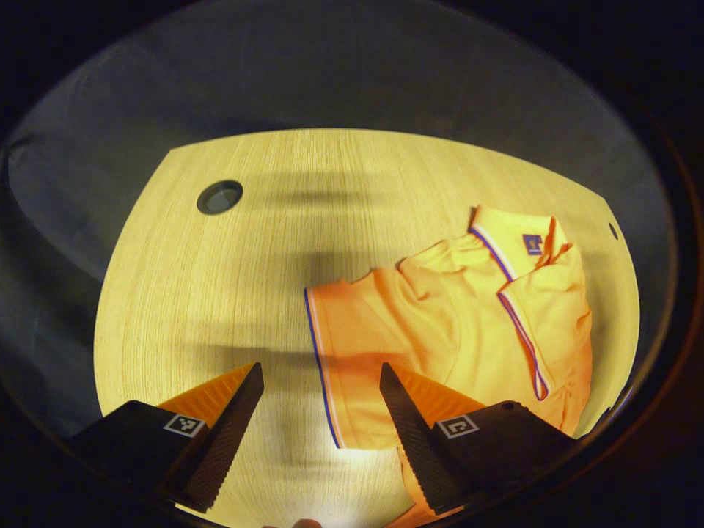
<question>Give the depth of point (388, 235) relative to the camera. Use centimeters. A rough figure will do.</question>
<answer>~23 cm</answer>
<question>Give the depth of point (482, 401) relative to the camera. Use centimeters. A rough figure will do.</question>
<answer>~16 cm</answer>
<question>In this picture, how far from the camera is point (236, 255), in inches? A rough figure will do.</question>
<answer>~8 in</answer>
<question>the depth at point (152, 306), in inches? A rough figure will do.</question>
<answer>~7 in</answer>
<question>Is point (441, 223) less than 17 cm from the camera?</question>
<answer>nope</answer>
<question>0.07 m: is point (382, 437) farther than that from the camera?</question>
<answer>yep</answer>
